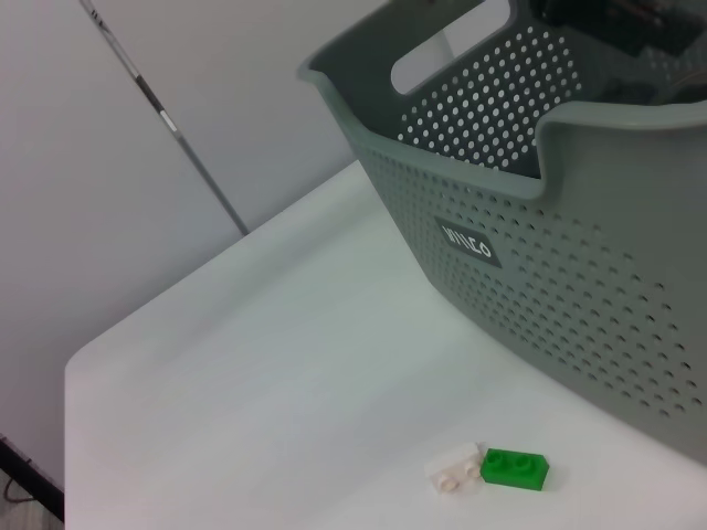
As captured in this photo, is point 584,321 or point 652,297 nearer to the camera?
point 652,297

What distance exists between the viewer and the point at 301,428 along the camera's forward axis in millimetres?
466

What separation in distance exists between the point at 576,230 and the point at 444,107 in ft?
0.91

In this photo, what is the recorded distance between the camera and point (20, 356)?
78.3cm

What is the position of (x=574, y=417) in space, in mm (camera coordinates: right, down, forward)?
(115, 80, 361)

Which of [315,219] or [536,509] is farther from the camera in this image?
[315,219]

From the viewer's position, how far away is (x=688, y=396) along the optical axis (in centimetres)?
26.7

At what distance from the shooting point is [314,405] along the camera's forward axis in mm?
478

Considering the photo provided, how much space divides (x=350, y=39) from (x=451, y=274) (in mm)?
177

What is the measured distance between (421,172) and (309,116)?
481mm

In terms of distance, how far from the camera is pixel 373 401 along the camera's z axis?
0.45m

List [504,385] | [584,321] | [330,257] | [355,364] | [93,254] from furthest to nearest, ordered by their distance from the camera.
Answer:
[93,254], [330,257], [355,364], [504,385], [584,321]

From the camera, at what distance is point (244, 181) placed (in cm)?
79.5

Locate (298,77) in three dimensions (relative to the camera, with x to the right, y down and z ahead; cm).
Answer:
(-3.9, -12.1, 42.7)

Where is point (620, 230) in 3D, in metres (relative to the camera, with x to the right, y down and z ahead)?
(0.089, -0.013, 0.230)

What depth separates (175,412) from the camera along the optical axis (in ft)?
1.84

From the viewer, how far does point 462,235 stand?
13.86 inches

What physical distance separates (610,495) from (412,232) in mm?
199

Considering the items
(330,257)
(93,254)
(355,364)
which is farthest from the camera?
(93,254)

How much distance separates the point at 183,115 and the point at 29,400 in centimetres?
38.9

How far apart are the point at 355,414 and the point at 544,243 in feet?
0.71

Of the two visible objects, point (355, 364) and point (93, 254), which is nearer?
point (355, 364)

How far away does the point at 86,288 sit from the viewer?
0.78 meters
